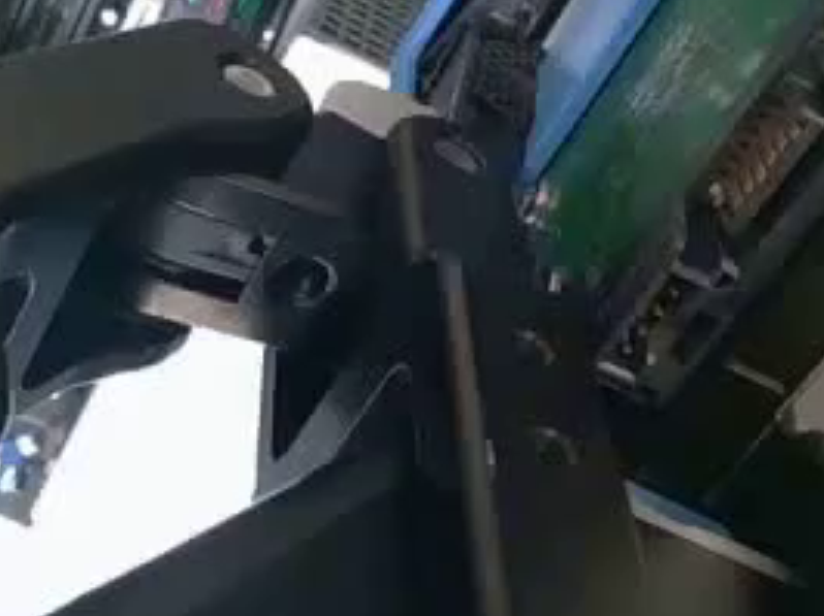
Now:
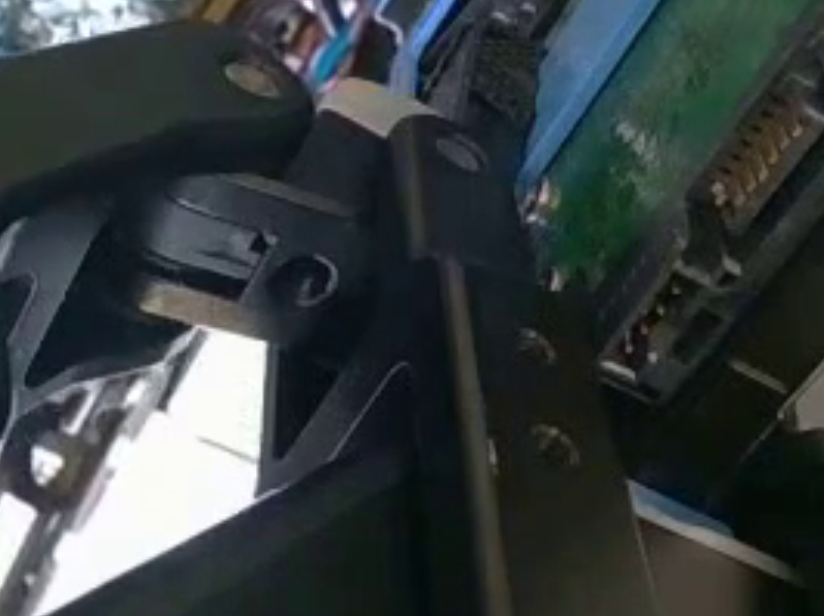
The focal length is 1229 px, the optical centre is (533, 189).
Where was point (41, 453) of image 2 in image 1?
hidden
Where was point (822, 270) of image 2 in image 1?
on the gripper
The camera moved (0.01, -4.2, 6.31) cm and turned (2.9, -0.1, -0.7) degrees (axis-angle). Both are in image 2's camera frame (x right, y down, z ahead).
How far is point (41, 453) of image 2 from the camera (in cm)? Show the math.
Same point in image 1: hidden, so can't triangulate
Depth by eye: about 41.2 cm
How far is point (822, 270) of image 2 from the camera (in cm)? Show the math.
Same point in image 1: it moves with the camera, so can't triangulate
Depth by eye: about 10.1 cm
